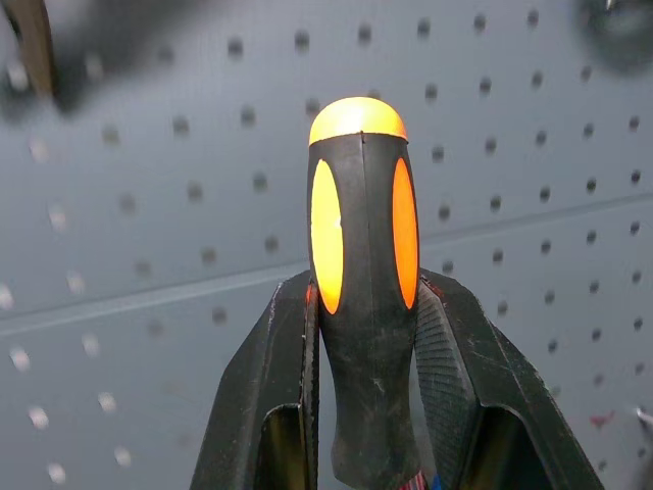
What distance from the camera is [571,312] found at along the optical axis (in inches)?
7.39

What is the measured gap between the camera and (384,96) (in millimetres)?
158

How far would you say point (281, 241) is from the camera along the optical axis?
15.8 cm

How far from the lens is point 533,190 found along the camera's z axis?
175mm

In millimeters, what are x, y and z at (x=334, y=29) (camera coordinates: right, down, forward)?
(3, -83, 150)

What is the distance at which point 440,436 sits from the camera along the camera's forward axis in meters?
0.071

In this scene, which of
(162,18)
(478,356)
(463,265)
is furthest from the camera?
(463,265)

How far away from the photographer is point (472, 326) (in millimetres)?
72

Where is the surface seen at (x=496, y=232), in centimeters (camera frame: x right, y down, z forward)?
(7.4, -0.7, 17.5)

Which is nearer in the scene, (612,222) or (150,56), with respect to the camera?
(150,56)

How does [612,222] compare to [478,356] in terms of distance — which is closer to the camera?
[478,356]

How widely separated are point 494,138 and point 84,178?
0.162 m

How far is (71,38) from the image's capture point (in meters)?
0.134

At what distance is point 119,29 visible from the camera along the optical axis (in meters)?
0.136

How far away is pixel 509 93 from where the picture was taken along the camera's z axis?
0.167m

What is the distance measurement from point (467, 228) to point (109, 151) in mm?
144

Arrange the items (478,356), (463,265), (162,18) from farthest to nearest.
(463,265)
(162,18)
(478,356)

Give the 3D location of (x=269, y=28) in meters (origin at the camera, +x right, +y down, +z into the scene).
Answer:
(-0.021, -0.081, 0.146)

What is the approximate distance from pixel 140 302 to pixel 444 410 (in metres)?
0.121

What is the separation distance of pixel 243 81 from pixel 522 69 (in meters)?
0.115

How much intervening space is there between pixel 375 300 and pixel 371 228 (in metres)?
0.015

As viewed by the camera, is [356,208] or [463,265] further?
[463,265]

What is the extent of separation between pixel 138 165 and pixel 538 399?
5.60 inches
